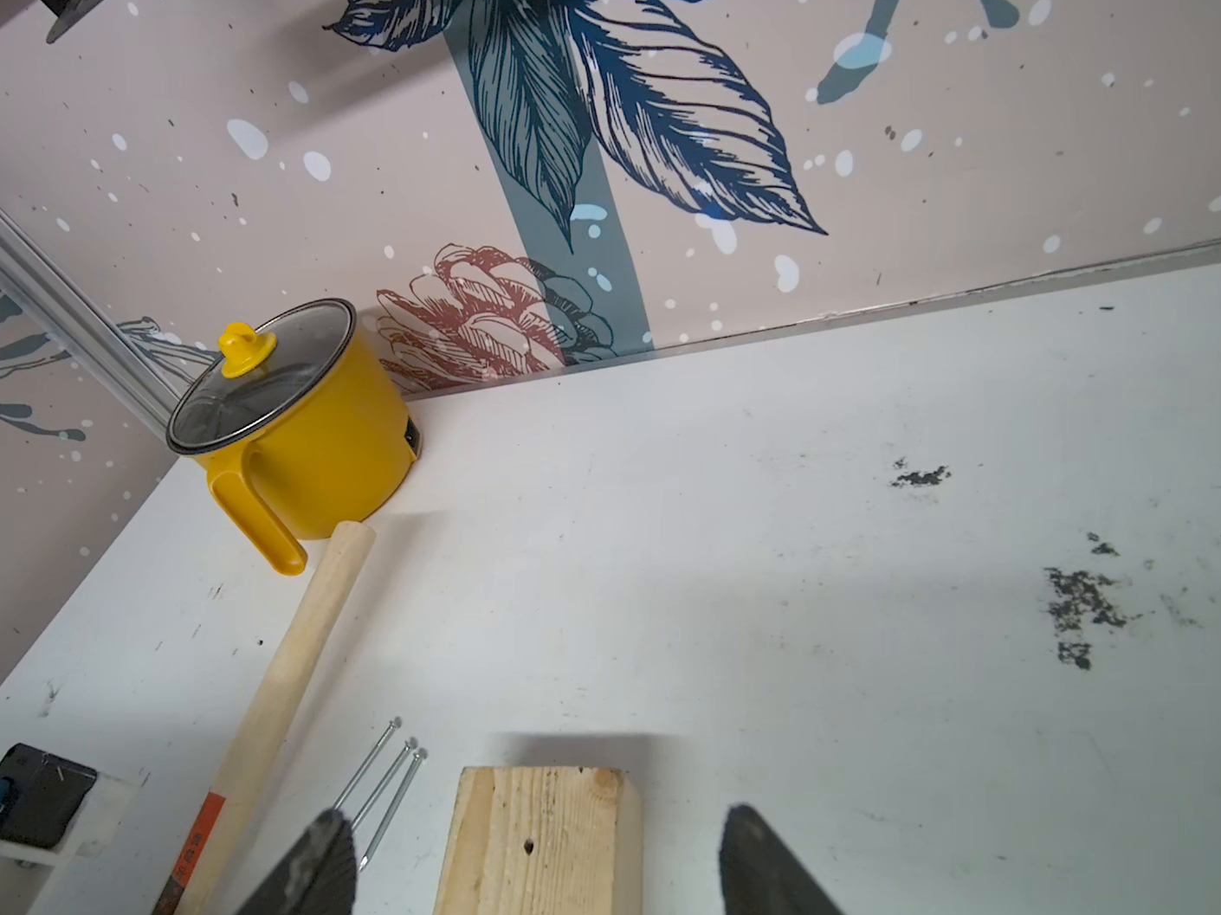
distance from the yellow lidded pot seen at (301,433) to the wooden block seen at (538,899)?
It's about 324 millimetres.
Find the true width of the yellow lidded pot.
My estimate is 156 millimetres.
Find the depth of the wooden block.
Somewhere near 232 millimetres.
